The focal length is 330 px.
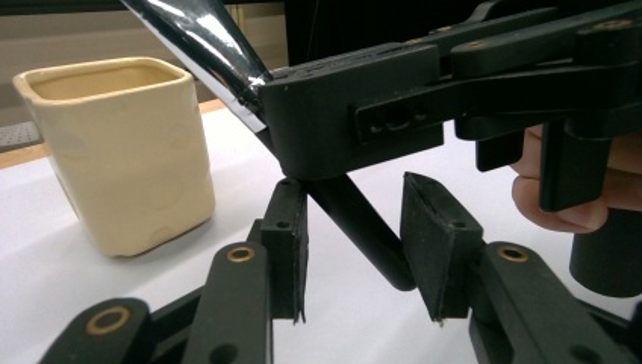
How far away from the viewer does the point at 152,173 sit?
0.20 m

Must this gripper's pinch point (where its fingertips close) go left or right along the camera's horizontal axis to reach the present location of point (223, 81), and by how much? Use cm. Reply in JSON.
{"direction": "left", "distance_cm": 3.1}

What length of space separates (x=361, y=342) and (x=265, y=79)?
15.0 centimetres

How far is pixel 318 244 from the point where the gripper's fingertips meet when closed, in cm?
12.7

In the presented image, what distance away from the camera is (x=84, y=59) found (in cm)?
116.5

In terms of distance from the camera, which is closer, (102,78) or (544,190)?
(544,190)

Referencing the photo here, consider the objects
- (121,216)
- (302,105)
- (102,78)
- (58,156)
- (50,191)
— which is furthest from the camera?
(50,191)

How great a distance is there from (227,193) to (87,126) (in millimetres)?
133

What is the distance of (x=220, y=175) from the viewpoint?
309mm

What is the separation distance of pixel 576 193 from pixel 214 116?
41.9 cm

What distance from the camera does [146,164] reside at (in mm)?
191

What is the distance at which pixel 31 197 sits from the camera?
10.78 inches

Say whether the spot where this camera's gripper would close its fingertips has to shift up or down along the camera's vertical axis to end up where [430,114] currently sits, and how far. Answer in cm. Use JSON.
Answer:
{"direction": "up", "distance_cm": 2.1}

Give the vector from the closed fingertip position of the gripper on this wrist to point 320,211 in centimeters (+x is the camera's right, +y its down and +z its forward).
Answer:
(-1.1, 1.6, 15.3)

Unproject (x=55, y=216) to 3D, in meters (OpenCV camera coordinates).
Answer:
(-0.208, 0.027, 0.255)

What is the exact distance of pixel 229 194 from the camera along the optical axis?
11.14 inches

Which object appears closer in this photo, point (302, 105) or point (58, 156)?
point (302, 105)

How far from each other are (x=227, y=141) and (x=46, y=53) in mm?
1149

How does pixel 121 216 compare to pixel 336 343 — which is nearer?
pixel 336 343

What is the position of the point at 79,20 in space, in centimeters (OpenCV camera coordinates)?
(-82.0, -54.6, 110.2)

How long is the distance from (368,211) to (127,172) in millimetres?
158

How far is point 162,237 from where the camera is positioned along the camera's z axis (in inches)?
8.75

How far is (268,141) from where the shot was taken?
0.255ft

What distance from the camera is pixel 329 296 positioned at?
0.646 ft

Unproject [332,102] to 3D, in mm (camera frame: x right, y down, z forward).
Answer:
(2, -15, 64)

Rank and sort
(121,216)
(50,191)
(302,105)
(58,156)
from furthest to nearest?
(50,191) > (121,216) > (58,156) > (302,105)

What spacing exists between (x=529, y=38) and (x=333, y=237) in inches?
7.70
